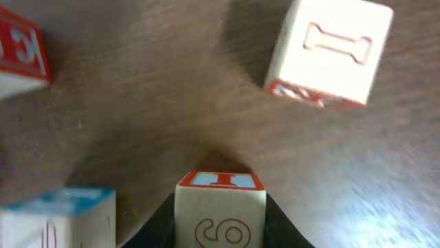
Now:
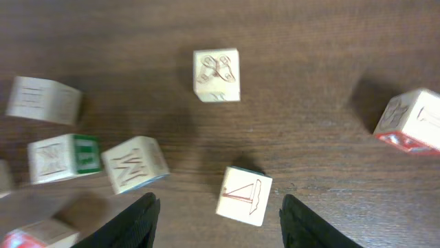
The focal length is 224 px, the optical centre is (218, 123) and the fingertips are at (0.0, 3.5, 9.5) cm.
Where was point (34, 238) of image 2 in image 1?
out of view
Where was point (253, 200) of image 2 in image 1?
out of view
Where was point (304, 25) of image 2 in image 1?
out of view
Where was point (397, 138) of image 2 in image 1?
[290, 89]
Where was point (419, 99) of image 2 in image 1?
[299, 11]
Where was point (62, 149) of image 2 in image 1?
out of view
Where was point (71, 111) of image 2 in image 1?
out of view
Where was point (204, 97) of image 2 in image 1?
out of view
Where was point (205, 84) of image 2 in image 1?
out of view
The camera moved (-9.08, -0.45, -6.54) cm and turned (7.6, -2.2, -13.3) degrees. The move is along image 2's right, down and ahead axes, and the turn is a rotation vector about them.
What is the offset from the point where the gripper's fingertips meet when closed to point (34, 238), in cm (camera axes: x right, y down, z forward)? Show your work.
Same point in image 1: out of view, so can't triangulate
Depth by eye ~ 15.1 cm
Right of the camera = (x - centre x) * depth / focal length = (34 - 218) * 15.1 / 224 = -12.4 cm
Down from the camera = (y - centre y) * depth / focal length = (238 - 123) * 15.1 / 224 = 7.8 cm
From the fingertips = (right, down, depth) - fingertips = (-12.4, 7.8, 15.1) - (0.0, 3.5, 9.5) = (-12.4, 4.3, 5.6) cm
Between the fingers? no
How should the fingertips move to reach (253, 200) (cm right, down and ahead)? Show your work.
Same point in image 1: out of view, so can't triangulate
Depth by eye ~ 14.0 cm
Right of the camera = (x - centre x) * depth / focal length = (253 - 218) * 14.0 / 224 = 2.2 cm
Down from the camera = (y - centre y) * depth / focal length = (200 - 123) * 14.0 / 224 = 4.8 cm
From the fingertips = (right, down, depth) - fingertips = (2.2, 4.8, 14.0) - (0.0, 3.5, 9.5) = (2.2, 1.3, 4.5) cm
Between the fingers? no
